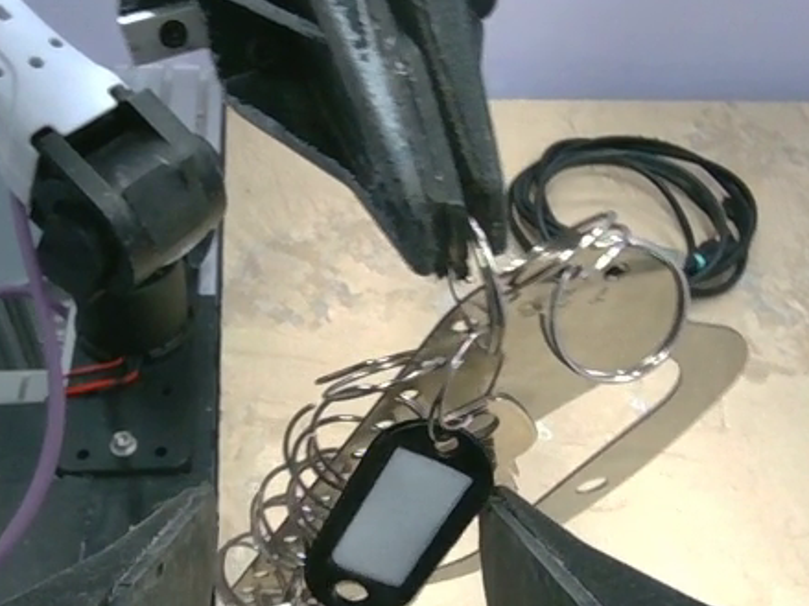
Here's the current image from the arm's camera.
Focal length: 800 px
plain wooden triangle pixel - Not in frame
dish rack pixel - Not visible
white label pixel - [402, 516]
